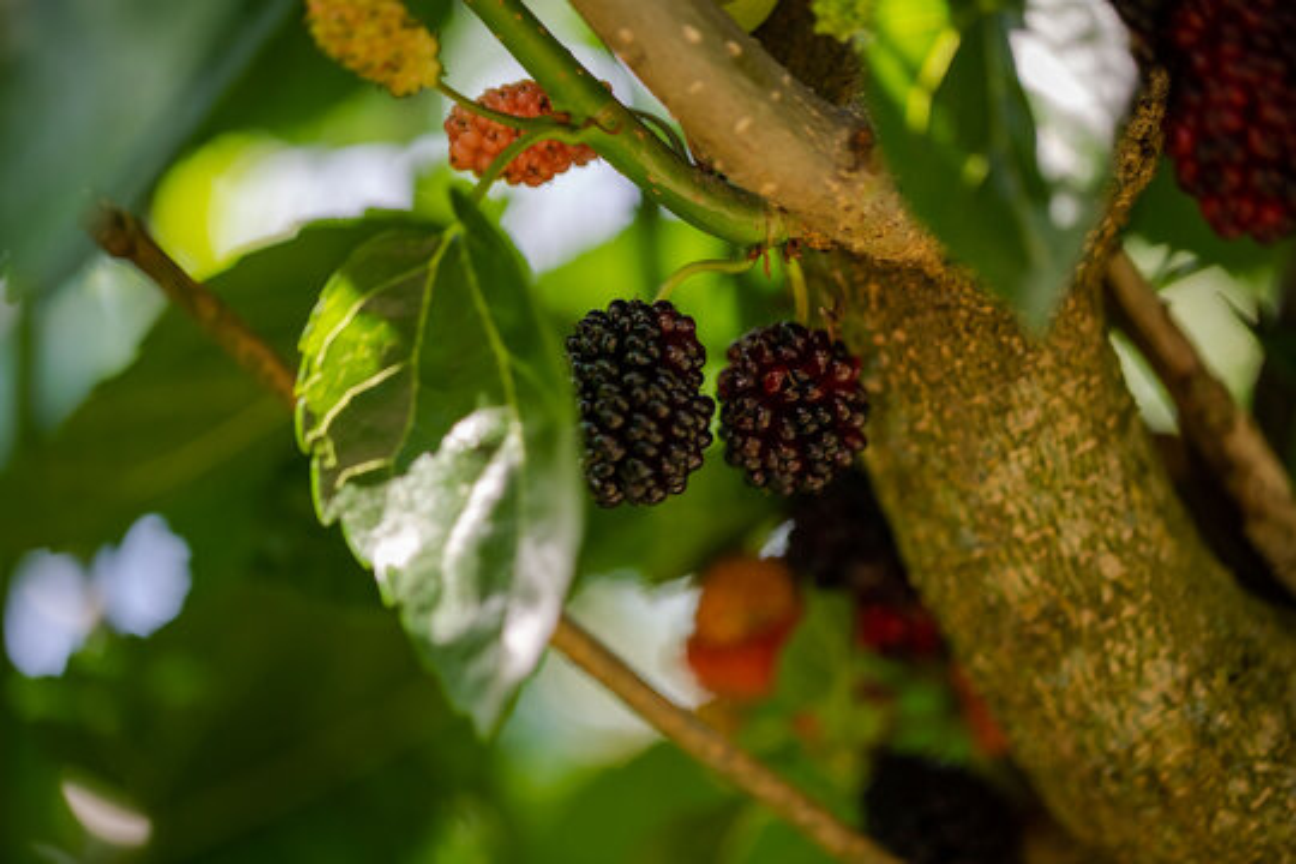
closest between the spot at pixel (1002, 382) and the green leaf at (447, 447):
The green leaf at (447, 447).
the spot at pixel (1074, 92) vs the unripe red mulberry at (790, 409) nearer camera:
The spot at pixel (1074, 92).
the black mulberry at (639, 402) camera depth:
23.8 cm.
